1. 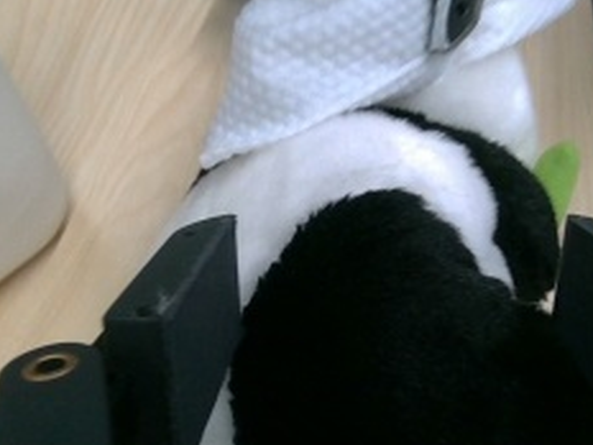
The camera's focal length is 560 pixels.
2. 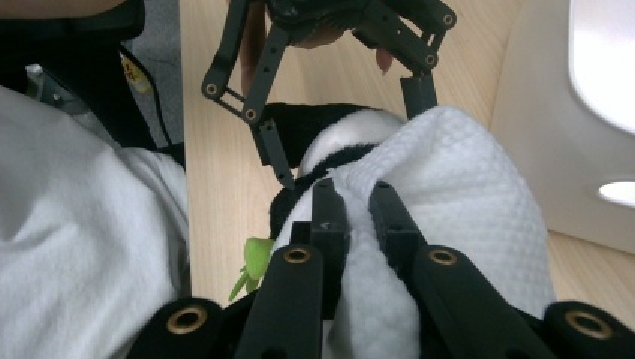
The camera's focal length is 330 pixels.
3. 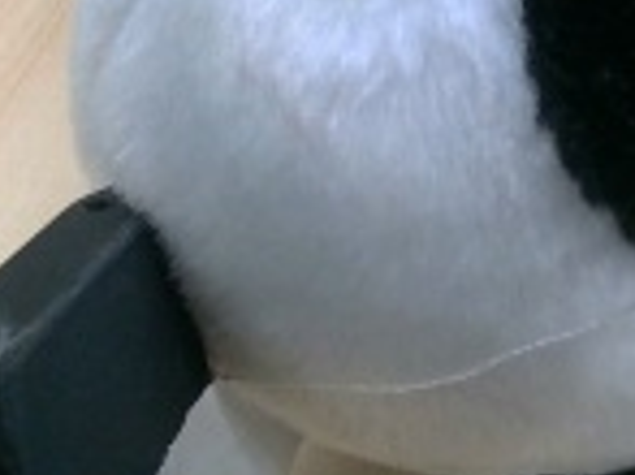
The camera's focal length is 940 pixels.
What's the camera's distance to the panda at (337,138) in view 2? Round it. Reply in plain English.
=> In camera coordinates, the panda at (337,138) in view 2 has a depth of 7 inches.
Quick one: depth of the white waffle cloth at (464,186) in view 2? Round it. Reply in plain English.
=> The distance from the camera to the white waffle cloth at (464,186) in view 2 comes out to 4 inches.
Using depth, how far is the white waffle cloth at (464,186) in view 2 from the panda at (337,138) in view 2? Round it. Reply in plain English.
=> Measured in 3D, the distance from the white waffle cloth at (464,186) in view 2 to the panda at (337,138) in view 2 is 4 inches.
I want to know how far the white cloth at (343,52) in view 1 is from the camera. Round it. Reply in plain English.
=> The z-distance from the camera to the white cloth at (343,52) in view 1 is 5 inches.
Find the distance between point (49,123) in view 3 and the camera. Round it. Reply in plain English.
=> Looking through the camera, point (49,123) in view 3 is about 8 inches away.
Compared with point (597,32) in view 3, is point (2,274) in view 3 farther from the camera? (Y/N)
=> Y.
